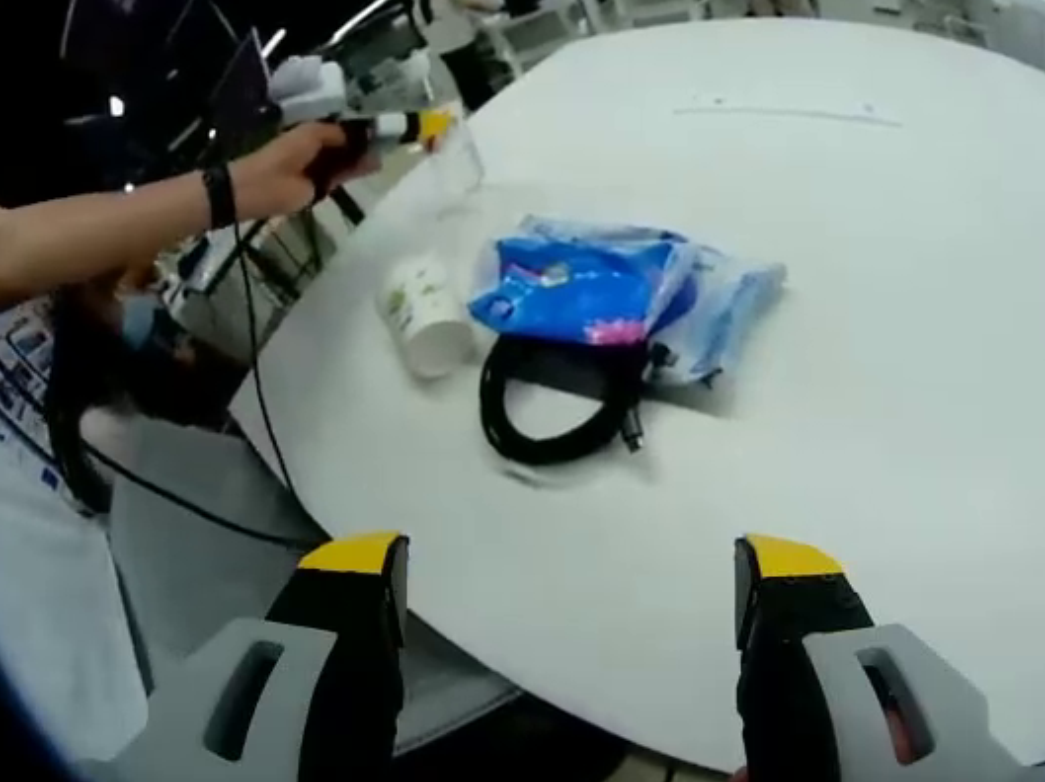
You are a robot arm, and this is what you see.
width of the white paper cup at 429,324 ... 55 millimetres
